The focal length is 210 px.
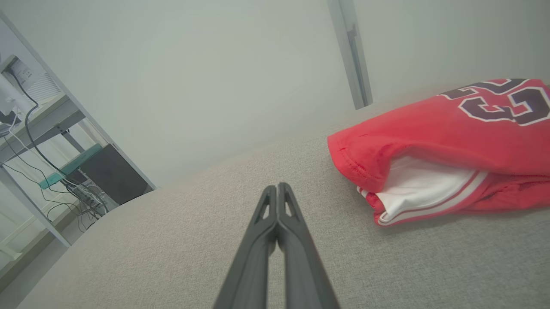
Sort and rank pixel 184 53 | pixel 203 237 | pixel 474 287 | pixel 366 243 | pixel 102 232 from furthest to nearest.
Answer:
pixel 184 53 > pixel 102 232 > pixel 203 237 > pixel 366 243 > pixel 474 287

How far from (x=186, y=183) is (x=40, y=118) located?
0.868 metres

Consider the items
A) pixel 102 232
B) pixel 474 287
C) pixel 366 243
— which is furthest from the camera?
pixel 102 232

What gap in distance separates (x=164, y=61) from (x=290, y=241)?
2.747 feet

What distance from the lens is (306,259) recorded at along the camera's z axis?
0.067 meters

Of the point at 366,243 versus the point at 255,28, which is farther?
the point at 255,28

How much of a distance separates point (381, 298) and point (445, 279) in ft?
0.170

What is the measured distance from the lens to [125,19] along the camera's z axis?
24.29 inches

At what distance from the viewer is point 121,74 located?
2.351ft

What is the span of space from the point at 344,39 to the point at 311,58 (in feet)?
0.373

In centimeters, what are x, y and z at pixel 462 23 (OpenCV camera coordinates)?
(58.0, -46.0, 62.1)

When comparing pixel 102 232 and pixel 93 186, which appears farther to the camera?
pixel 93 186

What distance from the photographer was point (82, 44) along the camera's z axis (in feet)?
2.109

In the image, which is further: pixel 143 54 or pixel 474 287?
pixel 143 54

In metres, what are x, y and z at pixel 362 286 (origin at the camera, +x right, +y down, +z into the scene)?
(0.077, 0.102, 0.186)

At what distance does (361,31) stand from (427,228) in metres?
0.690

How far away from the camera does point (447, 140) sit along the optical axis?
0.190 meters

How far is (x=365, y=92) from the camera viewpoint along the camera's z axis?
2.515 ft

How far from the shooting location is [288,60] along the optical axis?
0.712m

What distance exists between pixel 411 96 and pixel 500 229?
0.277 m

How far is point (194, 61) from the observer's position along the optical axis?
28.01 inches

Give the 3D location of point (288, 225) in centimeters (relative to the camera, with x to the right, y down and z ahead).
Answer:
(0.5, 2.0, 8.0)

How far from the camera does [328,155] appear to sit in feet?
1.090
